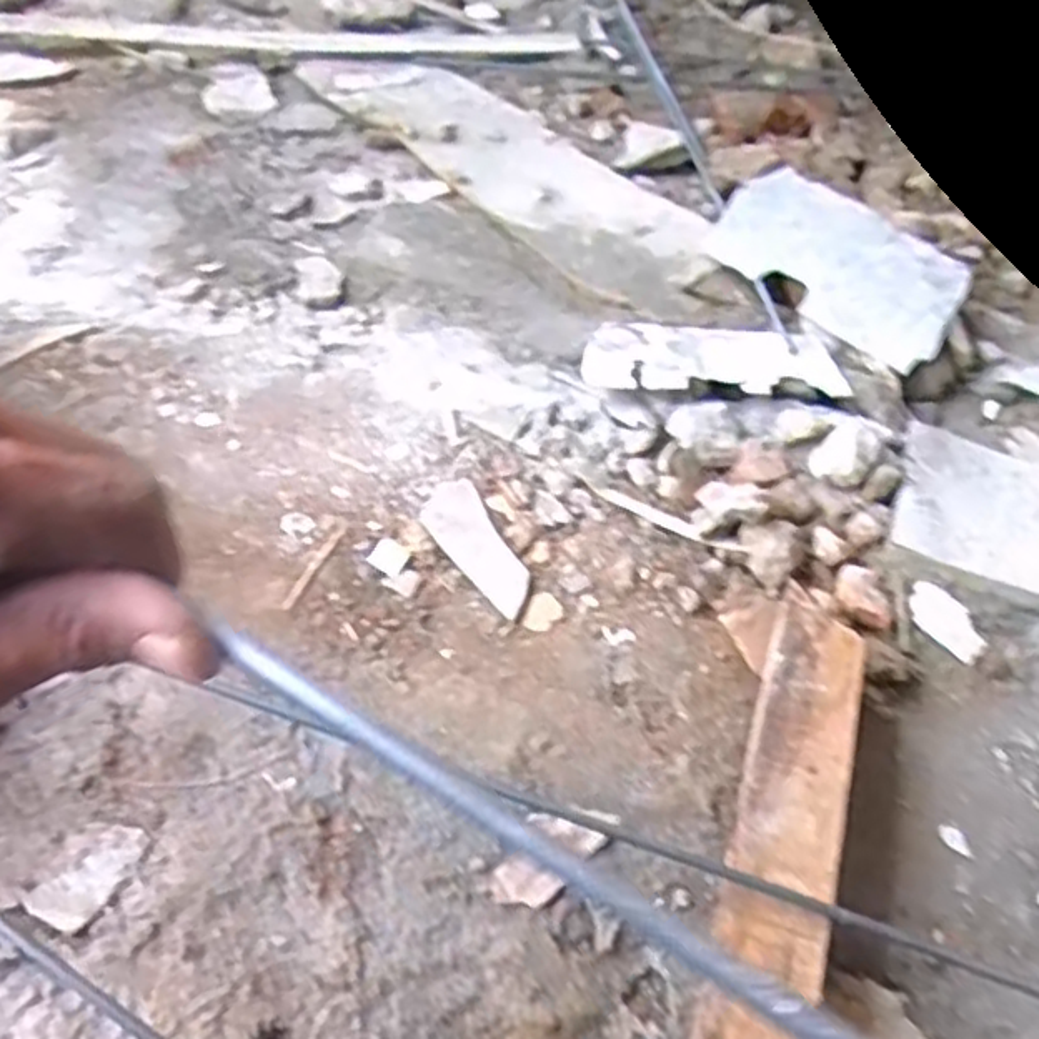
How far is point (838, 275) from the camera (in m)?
0.92
